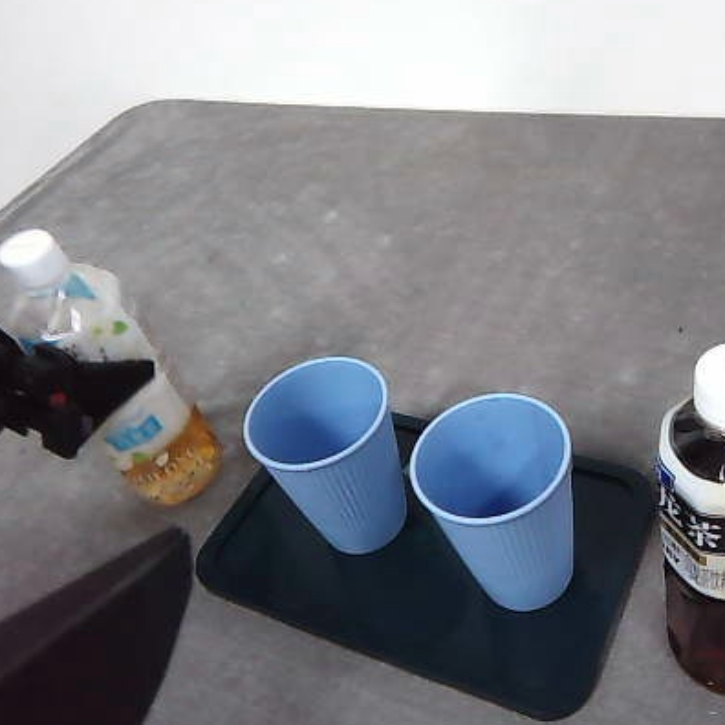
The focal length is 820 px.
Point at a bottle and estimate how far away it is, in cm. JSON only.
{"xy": [162, 445], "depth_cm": 53.0}
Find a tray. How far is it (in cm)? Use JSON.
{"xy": [407, 606], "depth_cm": 48.0}
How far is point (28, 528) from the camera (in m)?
0.587
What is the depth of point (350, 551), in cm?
51.1
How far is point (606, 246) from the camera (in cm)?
67.9
